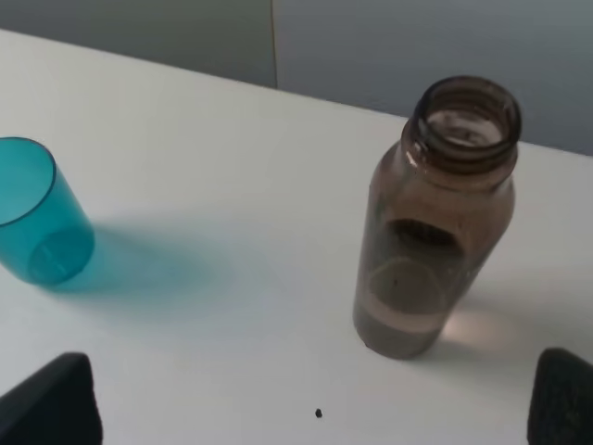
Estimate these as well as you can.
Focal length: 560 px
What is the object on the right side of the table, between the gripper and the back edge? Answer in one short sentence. It is a see-through brown bottle with no lid on.
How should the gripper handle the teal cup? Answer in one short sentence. Grip it gently by its sides and keep it upright so it doesn't tip over.
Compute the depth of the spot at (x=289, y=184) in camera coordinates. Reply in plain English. 46.0 cm or so.
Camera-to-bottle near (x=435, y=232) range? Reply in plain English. Estimated at 24.9 cm.
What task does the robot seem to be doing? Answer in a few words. Tabletop pick-and-place or pouring.
